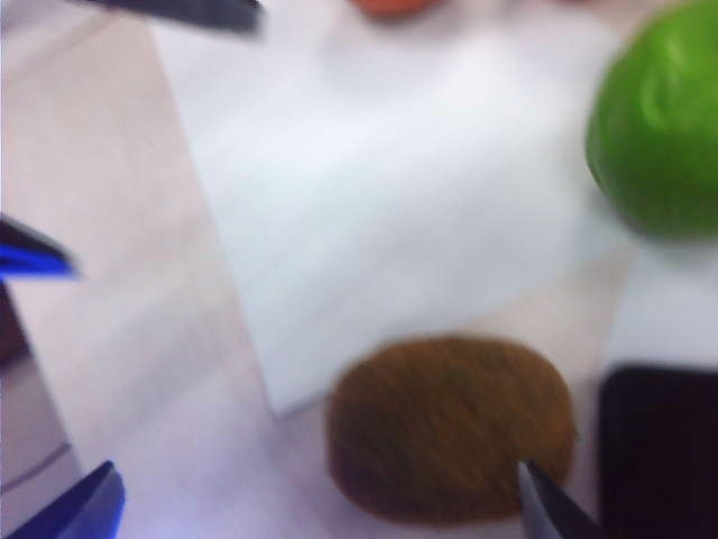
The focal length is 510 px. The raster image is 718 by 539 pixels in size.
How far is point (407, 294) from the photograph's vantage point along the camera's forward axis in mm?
204

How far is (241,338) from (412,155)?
0.369 feet

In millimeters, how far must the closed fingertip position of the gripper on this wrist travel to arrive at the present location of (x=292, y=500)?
95

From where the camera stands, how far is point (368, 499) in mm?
133

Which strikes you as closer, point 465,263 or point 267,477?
point 267,477

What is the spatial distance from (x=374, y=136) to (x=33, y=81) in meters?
0.26

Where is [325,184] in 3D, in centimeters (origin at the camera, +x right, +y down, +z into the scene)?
(-1.9, -3.9, 24.2)

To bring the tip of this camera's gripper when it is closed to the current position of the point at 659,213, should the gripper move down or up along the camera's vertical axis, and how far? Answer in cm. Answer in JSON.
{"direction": "up", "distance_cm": 5.4}

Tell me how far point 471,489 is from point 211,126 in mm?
234

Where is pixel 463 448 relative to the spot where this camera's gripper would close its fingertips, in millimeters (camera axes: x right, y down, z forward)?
(32, 6, 26)

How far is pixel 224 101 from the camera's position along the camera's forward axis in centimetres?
28.8

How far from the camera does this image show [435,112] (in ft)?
0.81

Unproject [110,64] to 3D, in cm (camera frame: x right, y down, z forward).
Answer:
(-16.6, -13.2, 33.4)

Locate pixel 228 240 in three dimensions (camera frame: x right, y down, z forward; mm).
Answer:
(-65, -13, 240)

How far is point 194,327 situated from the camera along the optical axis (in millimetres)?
222

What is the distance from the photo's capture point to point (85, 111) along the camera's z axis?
316 millimetres

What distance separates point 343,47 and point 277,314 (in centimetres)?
16.1

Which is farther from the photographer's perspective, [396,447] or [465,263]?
[465,263]

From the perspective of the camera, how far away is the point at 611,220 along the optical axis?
0.20m

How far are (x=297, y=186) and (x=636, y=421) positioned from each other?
0.17 m

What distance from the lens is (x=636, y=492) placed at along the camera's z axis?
14.6 centimetres

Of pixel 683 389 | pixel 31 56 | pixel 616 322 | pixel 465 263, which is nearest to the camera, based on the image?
pixel 683 389

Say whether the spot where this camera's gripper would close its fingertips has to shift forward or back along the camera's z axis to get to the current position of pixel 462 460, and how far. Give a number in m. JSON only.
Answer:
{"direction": "forward", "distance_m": 0.026}

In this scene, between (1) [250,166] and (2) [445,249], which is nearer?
(2) [445,249]

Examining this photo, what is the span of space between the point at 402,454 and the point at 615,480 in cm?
7.0

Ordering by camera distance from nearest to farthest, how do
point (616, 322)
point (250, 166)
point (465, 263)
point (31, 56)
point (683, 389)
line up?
point (683, 389), point (616, 322), point (465, 263), point (250, 166), point (31, 56)

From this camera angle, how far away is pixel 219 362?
0.692ft
